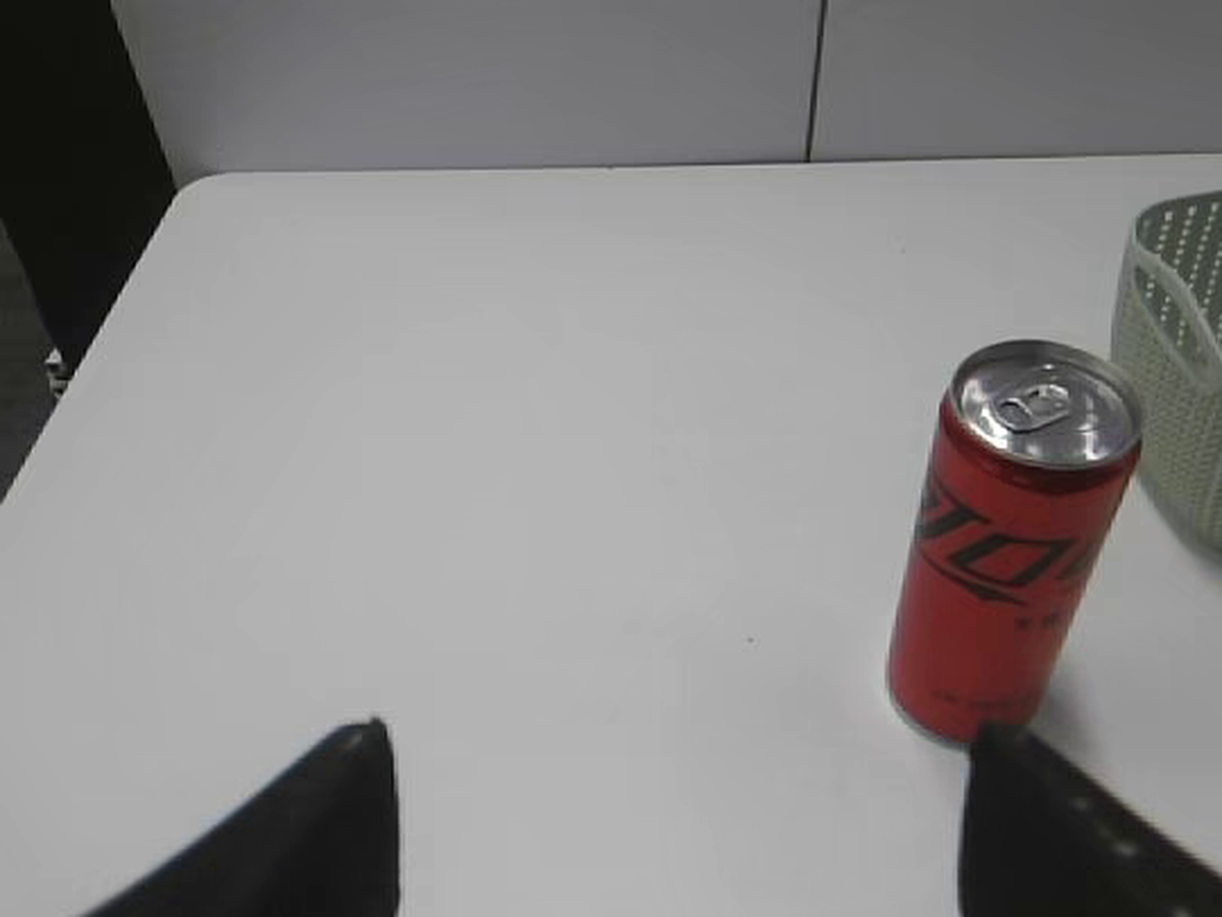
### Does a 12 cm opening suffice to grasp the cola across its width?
yes

